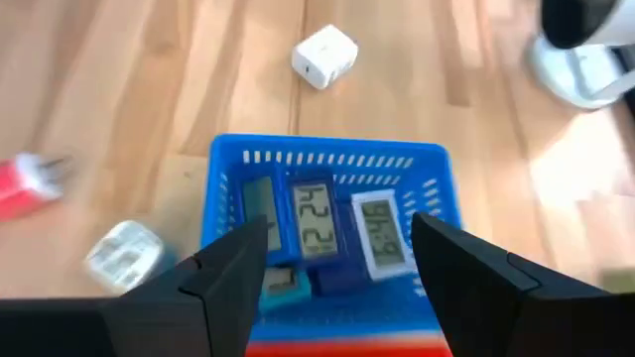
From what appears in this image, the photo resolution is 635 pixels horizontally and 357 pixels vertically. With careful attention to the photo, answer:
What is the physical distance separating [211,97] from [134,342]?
0.257 metres

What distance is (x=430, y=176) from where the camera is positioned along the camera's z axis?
226mm

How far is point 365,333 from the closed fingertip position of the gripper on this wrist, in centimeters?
9.1

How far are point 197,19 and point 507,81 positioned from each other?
0.313 m

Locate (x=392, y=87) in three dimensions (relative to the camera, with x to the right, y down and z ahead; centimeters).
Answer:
(7.2, -8.3, 30.6)

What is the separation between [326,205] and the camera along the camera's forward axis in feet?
0.719

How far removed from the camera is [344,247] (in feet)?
0.695

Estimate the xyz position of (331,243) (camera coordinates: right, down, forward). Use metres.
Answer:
(0.010, 0.044, 0.211)

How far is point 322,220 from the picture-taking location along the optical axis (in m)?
0.215

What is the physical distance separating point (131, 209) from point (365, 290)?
17.5 centimetres

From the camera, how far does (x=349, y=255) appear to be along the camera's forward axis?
0.731 ft

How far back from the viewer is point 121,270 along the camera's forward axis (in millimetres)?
180

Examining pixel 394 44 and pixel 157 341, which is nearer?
pixel 157 341

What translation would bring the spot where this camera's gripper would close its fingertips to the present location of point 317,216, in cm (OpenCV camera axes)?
(-0.9, 0.9, 10.6)

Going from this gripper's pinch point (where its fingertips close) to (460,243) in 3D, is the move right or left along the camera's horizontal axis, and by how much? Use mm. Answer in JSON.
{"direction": "right", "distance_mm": 26}

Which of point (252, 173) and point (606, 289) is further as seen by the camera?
point (606, 289)

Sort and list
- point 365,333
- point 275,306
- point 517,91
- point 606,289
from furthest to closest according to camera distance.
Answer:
1. point 517,91
2. point 606,289
3. point 275,306
4. point 365,333

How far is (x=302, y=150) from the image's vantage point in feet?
0.696

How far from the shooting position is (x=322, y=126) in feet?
0.916

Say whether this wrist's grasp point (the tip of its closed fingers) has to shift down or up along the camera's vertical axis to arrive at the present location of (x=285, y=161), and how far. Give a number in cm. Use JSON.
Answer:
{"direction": "up", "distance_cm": 2.8}

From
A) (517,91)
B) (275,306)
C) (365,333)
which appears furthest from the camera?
(517,91)

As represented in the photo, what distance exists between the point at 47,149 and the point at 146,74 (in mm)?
92

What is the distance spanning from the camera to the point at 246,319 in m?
0.084

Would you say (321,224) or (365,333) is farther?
(321,224)

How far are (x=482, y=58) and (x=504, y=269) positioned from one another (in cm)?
33.5

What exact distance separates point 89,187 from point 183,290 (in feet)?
0.720

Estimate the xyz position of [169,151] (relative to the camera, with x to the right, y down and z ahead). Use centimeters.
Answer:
(-11.4, -1.9, 25.0)
